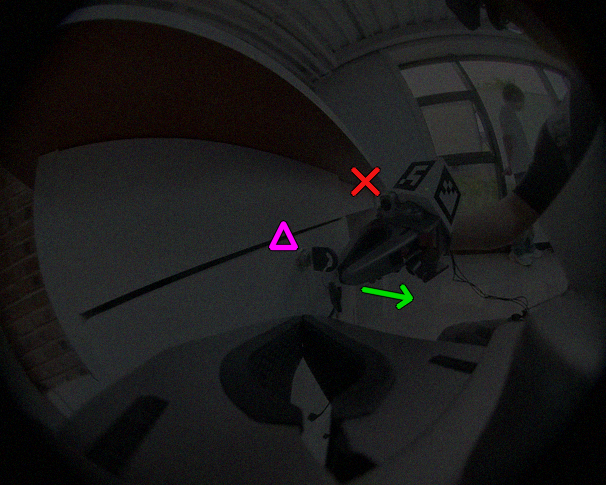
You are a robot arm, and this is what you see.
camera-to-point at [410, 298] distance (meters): 0.831
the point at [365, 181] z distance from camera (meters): 0.349
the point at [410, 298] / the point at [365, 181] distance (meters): 0.945
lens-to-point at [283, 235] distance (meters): 0.136
